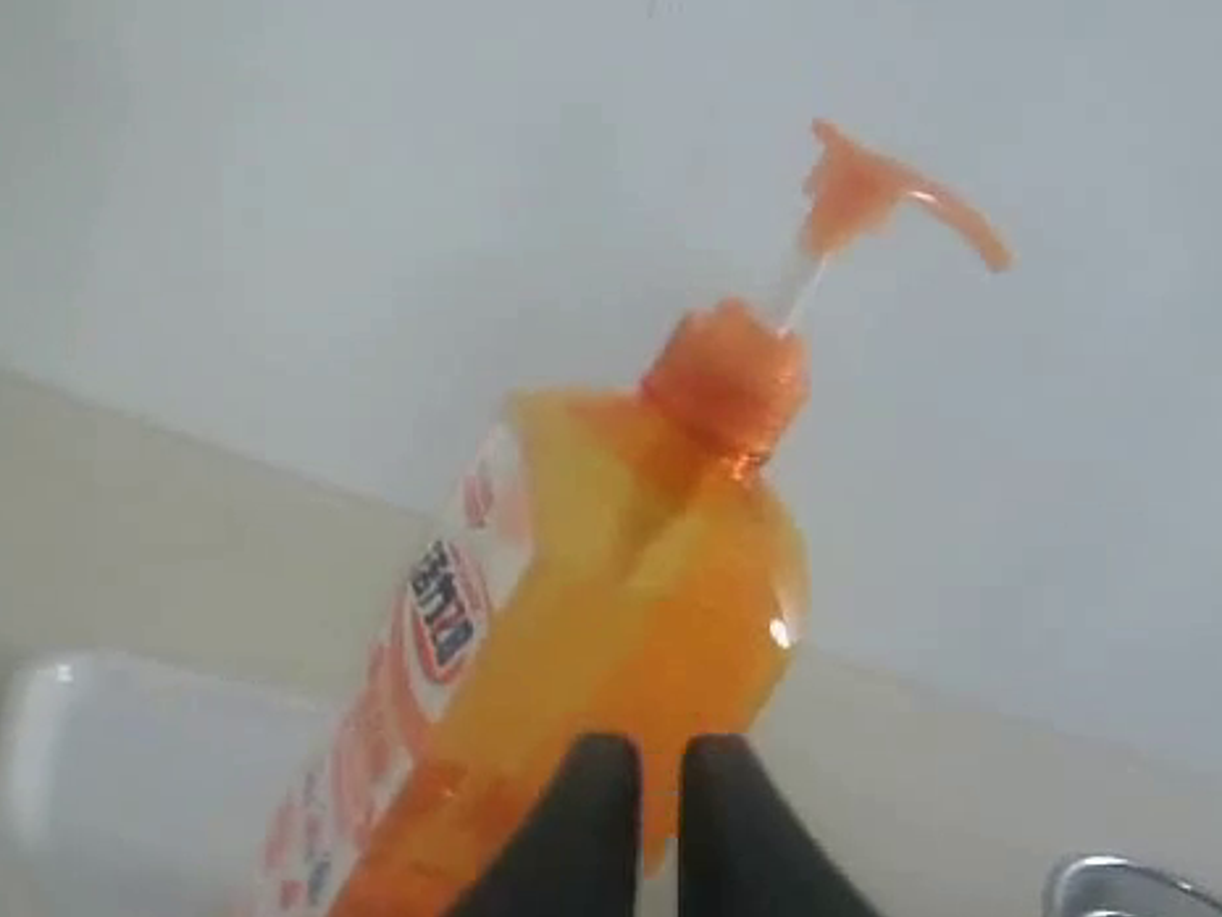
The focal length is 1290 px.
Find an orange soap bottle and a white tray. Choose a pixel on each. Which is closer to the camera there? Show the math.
Orange soap bottle: at (555, 663), depth ≈ 29.9 cm
White tray: at (72, 797), depth ≈ 41.8 cm
Depths: 29.9 < 41.8
Answer: orange soap bottle
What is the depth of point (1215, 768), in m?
0.922
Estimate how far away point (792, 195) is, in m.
0.648
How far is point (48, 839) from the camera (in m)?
0.399
